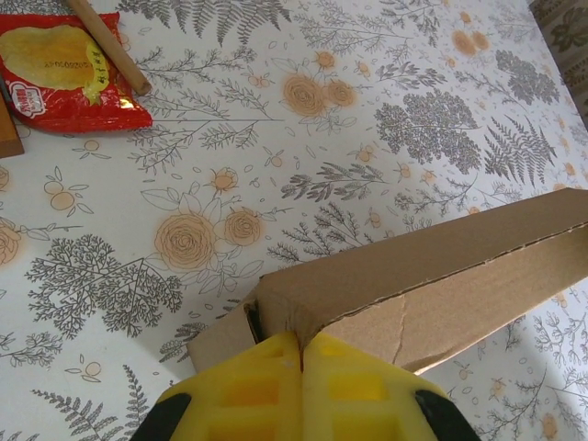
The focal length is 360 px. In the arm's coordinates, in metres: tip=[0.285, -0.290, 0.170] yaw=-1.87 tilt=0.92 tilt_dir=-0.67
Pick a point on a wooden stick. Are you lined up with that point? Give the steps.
Wooden stick: at (113, 48)
Going straight down, the gripper lands at: (201, 359)
Error right in the picture ≈ -0.080 m
Error up in the picture ≈ 0.195 m
Picture right, in the arm's axes = (cos(yaw), sin(yaw)) = (cos(-1.87), sin(-1.87)) = (-0.295, -0.956)
Picture up, in the arm's axes = (-sin(yaw), cos(yaw)) = (0.956, -0.295)
Move = error right × picture right + error up × picture up = -0.080 × (-0.295, -0.956) + 0.195 × (0.956, -0.295) = (0.210, 0.019) m
Target = tip + move = (0.285, -0.290) + (0.210, 0.019) = (0.495, -0.271) m
Distance to move = √(0.210² + 0.019²) = 0.211 m
Lined up (within 0.02 m)? 0.211 ≥ 0.02, so no
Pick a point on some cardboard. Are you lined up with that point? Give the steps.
Cardboard: at (413, 298)
Going straight down, the gripper lands at: (201, 359)
Error right in the picture ≈ 0.027 m
Error up in the picture ≈ 0.014 m
Picture right, in the arm's axes = (cos(yaw), sin(yaw)) = (cos(-1.87), sin(-1.87)) = (-0.295, -0.956)
Picture up, in the arm's axes = (-sin(yaw), cos(yaw)) = (0.956, -0.295)
Move = error right × picture right + error up × picture up = 0.027 × (-0.295, -0.956) + 0.014 × (0.956, -0.295) = (0.005, -0.030) m
Target = tip + move = (0.285, -0.290) + (0.005, -0.030) = (0.290, -0.320) m
Distance to move = √(0.005² + (-0.030)²) = 0.030 m
Lined up (within 0.02 m)? 0.030 ≥ 0.02, so no
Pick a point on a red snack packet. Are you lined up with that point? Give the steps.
Red snack packet: at (64, 86)
Going straight down, the gripper lands at: (201, 359)
Error right in the picture ≈ -0.100 m
Error up in the picture ≈ 0.154 m
Picture right, in the arm's axes = (cos(yaw), sin(yaw)) = (cos(-1.87), sin(-1.87)) = (-0.295, -0.956)
Picture up, in the arm's axes = (-sin(yaw), cos(yaw)) = (0.956, -0.295)
Move = error right × picture right + error up × picture up = -0.100 × (-0.295, -0.956) + 0.154 × (0.956, -0.295) = (0.177, 0.050) m
Target = tip + move = (0.285, -0.290) + (0.177, 0.050) = (0.462, -0.240) m
Distance to move = √(0.177² + 0.050²) = 0.184 m
Lined up (within 0.02 m)? 0.184 ≥ 0.02, so no
